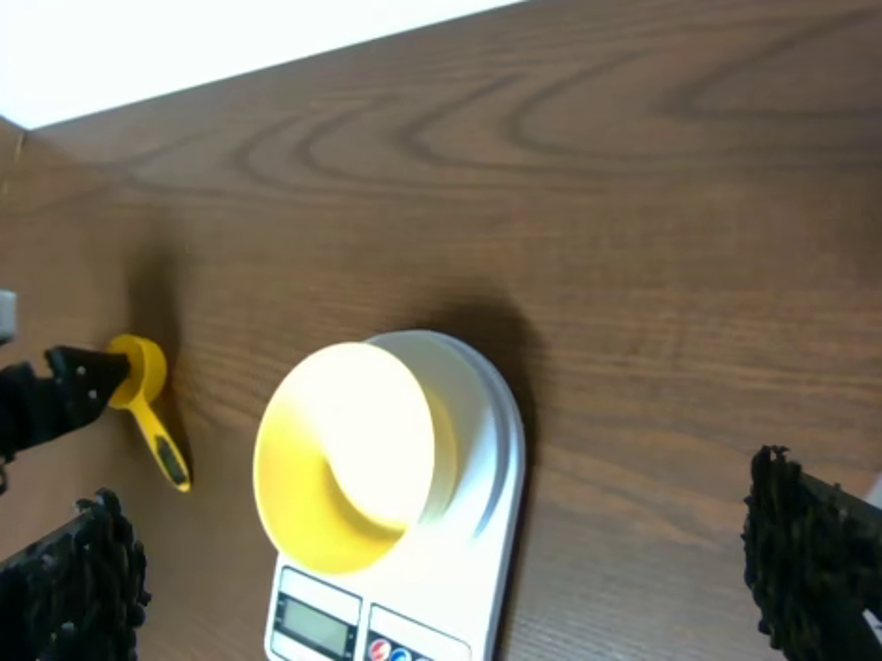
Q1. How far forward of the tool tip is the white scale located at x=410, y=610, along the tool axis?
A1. ~168 millimeters.

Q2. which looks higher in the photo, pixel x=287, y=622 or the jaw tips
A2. The jaw tips.

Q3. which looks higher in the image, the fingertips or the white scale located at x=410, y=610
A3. The fingertips.

